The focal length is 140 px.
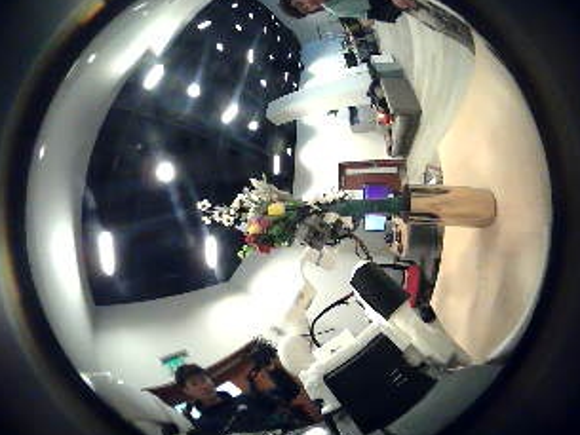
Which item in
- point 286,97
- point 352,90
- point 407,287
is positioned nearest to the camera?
point 407,287

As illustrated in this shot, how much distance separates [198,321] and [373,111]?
6.195 m

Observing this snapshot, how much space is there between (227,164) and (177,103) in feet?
5.407

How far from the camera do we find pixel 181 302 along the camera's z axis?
1.903m

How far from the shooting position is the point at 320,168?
14.241 ft

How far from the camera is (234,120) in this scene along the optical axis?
2.809 m

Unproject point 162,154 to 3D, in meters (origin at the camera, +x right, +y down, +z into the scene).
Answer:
(-2.143, -1.039, 1.762)

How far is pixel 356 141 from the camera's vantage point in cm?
385.2

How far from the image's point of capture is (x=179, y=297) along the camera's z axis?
204.8 cm

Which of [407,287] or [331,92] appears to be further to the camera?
[331,92]

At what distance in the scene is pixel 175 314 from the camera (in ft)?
5.148

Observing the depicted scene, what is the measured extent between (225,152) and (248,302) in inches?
119.15

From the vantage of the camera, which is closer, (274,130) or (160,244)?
(160,244)

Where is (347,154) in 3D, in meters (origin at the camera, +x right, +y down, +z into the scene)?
(1.738, -1.897, 3.983)

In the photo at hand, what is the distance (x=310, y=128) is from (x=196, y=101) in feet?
12.225

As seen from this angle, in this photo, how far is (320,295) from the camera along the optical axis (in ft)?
7.156

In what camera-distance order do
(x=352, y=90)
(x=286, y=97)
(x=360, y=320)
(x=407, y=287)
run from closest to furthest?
(x=407, y=287)
(x=360, y=320)
(x=352, y=90)
(x=286, y=97)

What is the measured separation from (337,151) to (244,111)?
2921 millimetres

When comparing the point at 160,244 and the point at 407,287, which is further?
the point at 160,244

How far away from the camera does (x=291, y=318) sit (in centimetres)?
47.6

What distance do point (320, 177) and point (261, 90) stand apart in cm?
322.0

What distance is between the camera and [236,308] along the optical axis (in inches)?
81.25

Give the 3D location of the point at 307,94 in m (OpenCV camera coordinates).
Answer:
(0.456, -3.226, 2.989)
